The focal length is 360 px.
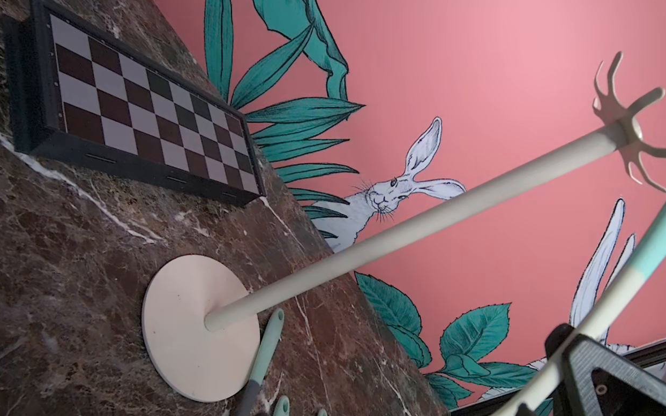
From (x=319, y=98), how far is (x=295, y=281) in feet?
1.206

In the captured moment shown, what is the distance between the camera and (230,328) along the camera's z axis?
401mm

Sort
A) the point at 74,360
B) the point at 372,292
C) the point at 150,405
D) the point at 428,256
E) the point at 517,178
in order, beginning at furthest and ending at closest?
1. the point at 372,292
2. the point at 428,256
3. the point at 150,405
4. the point at 74,360
5. the point at 517,178

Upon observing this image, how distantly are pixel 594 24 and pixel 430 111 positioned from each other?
0.277 meters

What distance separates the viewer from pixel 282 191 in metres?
0.638

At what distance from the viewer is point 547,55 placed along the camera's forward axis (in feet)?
1.771

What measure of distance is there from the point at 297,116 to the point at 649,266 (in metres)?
0.553

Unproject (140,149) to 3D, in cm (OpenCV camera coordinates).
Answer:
(-16.9, -4.9, 36.3)

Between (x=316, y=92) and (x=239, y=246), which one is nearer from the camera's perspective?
(x=239, y=246)

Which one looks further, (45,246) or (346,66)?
(346,66)

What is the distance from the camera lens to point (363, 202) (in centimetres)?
70.5

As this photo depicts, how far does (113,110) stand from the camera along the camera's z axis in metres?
0.358

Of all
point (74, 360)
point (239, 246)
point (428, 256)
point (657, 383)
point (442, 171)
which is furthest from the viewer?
point (428, 256)

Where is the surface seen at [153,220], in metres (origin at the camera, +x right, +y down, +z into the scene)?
(-0.171, 0.013, 0.389)

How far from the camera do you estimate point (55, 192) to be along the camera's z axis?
1.059ft

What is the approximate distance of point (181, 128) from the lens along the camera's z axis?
42.5 centimetres

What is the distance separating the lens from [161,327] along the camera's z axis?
33.8 cm

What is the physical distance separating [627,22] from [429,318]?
0.650m

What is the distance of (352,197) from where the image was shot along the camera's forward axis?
70.2cm

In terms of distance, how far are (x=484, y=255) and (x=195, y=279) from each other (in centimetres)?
58.0

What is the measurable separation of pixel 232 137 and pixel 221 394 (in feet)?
0.953

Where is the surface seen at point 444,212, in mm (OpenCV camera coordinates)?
(92, 4, 281)

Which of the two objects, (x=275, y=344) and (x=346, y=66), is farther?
(x=346, y=66)
